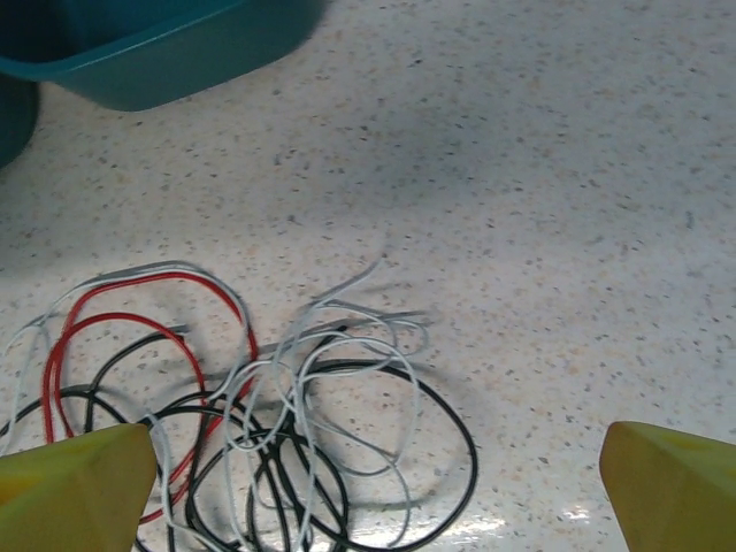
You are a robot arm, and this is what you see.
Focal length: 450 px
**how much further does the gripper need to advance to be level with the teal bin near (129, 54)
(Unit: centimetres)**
about 12.8 centimetres

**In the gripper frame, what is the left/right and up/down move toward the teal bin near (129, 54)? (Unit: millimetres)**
97 millimetres left, 74 millimetres up

